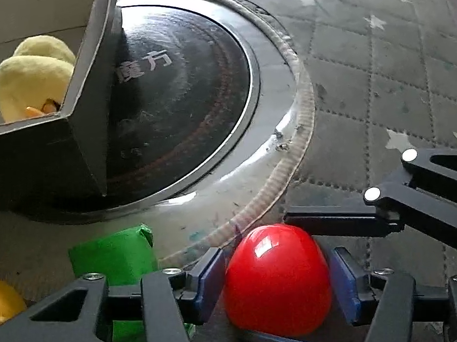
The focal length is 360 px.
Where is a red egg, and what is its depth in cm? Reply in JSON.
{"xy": [276, 281], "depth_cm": 14.3}
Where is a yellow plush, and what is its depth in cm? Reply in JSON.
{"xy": [32, 80], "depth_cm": 15.8}
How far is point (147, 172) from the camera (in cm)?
20.7
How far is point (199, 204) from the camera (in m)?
0.20
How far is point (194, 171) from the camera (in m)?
0.21
